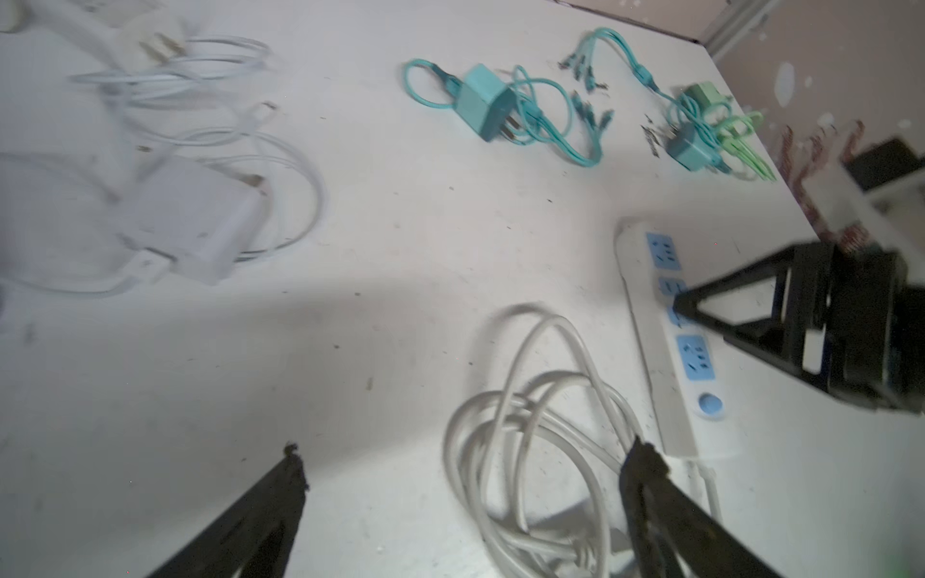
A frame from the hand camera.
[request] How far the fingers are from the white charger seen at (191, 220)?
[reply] 171 millimetres
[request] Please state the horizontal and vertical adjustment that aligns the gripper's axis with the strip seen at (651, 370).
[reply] right: 164 millimetres, down: 97 millimetres
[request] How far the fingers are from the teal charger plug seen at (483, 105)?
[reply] 266 millimetres
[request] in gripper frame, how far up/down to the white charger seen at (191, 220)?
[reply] up: 40 millimetres
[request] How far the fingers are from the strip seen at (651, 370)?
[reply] 243 millimetres
